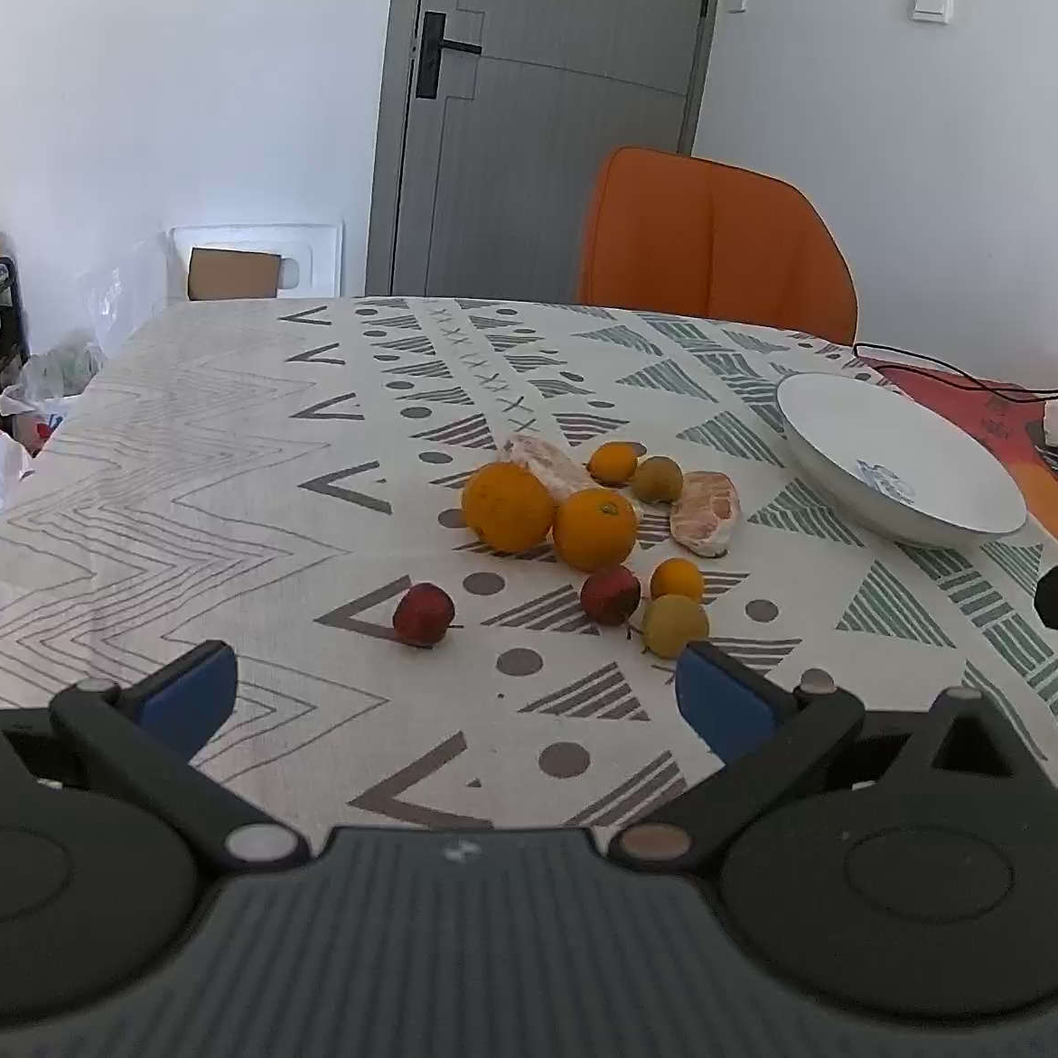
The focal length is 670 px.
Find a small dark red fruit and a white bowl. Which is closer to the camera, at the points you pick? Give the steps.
Small dark red fruit: pixel (423, 615), depth ~ 24.7 cm
White bowl: pixel (884, 456), depth ~ 43.3 cm
Depths: 24.7 < 43.3
Closer: small dark red fruit
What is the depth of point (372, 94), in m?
1.469
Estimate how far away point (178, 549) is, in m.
0.280
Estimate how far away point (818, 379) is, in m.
0.458
